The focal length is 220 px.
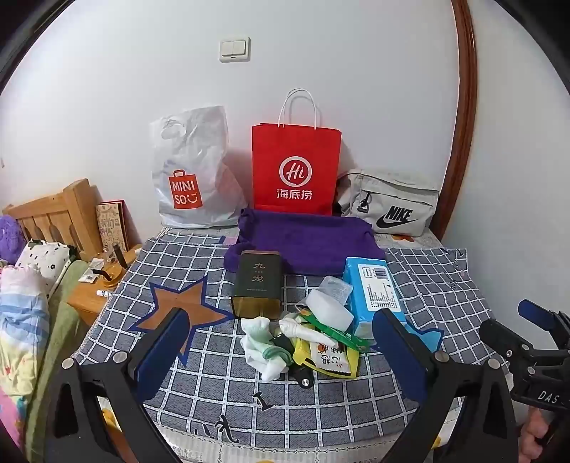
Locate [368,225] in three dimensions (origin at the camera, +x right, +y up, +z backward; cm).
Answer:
(23.9, 6.1, -57.2)

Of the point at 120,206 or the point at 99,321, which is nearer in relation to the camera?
the point at 99,321

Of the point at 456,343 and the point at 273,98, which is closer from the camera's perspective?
the point at 456,343

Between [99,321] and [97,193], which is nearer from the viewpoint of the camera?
[99,321]

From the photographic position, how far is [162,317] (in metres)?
0.34

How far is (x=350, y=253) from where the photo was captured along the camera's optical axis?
0.52 m

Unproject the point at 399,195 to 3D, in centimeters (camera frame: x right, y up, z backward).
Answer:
(34.8, 15.5, -56.9)

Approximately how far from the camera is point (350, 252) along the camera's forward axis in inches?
20.75

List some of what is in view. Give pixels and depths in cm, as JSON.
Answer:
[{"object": "checked cloth", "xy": [428, 281], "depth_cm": 44.9}, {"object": "white foam block", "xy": [328, 308], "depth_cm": 31.2}, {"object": "green wrapper", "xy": [338, 335], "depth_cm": 29.7}, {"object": "grey waist bag", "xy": [392, 203], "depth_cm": 57.1}, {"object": "purple cloth", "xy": [306, 242], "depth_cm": 55.7}, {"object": "blue tissue pack", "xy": [374, 289], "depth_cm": 35.8}]

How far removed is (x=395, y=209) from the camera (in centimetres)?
57.6

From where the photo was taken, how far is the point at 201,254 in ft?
1.64

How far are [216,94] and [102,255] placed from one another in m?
0.74

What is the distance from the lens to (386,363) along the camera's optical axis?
0.29 m

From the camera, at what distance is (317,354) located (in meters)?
0.27

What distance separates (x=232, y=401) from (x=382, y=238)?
0.57 metres

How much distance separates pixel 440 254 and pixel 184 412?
734 mm

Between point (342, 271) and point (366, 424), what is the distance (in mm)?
306

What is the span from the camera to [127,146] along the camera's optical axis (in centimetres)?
58.0
